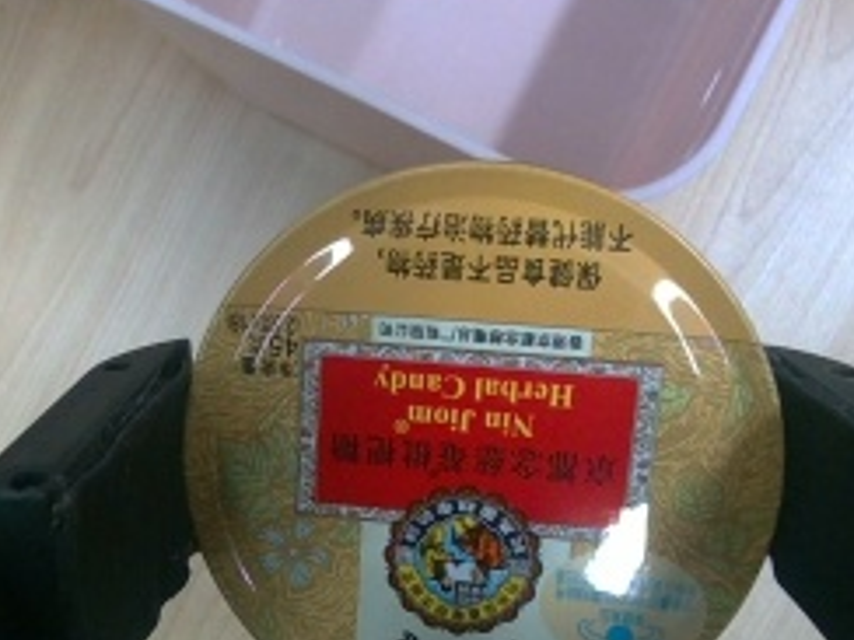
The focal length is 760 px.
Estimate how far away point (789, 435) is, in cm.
8.7
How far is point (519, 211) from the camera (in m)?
0.082
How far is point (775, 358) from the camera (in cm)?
9.2
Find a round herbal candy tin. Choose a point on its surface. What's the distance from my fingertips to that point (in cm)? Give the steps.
Where the fingertips would meet: at (463, 418), depth ≈ 11.4 cm
Round herbal candy tin: at (484, 417), depth ≈ 8.5 cm
Forward = object depth - fingertip depth = 8.5 - 11.4 = -2.9 cm
Right of the fingertips ≈ 0.0 cm
Down from the fingertips ≈ -0.2 cm
Distance = √(forward² + right² + down²) = √((-2.9)² + 0.0² + (-0.2)²) = 2.9 cm
